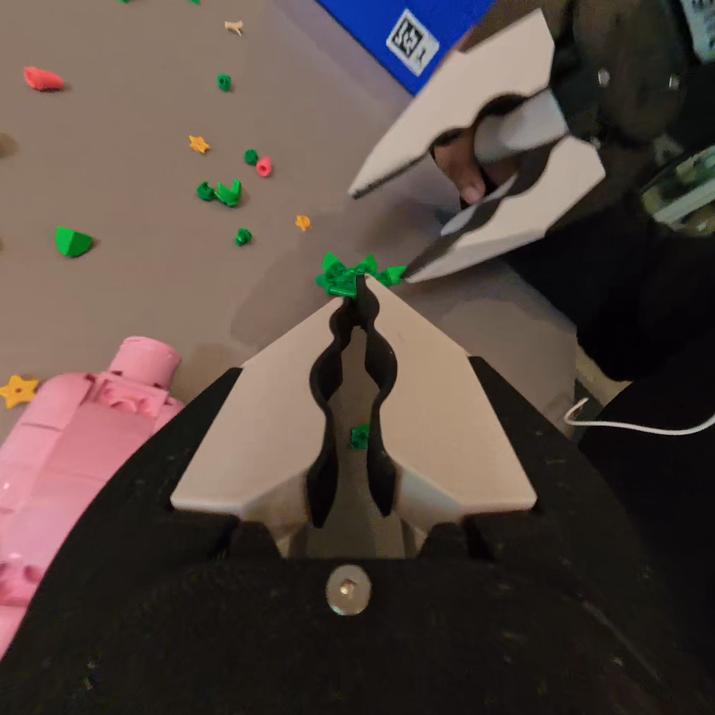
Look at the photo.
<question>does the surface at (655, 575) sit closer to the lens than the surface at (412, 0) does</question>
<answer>Yes.</answer>
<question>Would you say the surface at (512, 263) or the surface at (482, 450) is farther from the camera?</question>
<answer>The surface at (512, 263).</answer>
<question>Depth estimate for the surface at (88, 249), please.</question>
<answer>About 14.4 cm.</answer>
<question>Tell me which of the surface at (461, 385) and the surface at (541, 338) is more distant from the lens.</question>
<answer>The surface at (541, 338).</answer>
